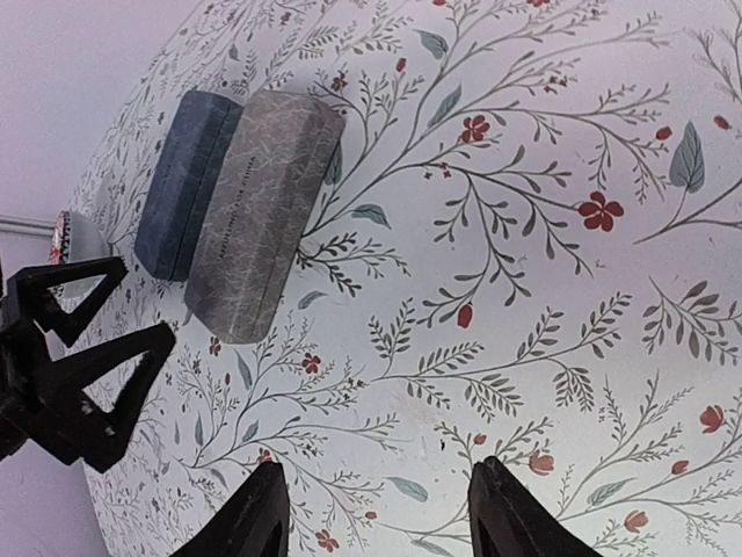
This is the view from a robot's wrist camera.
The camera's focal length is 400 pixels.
the blue-grey case near (204,122) approach-axis distance ahead of gripper (cm) = 23.4
the blue-grey case near (204,122) alignment move from the gripper axis (cm; use signs: + is right and down) = (-13.1, -7.9)
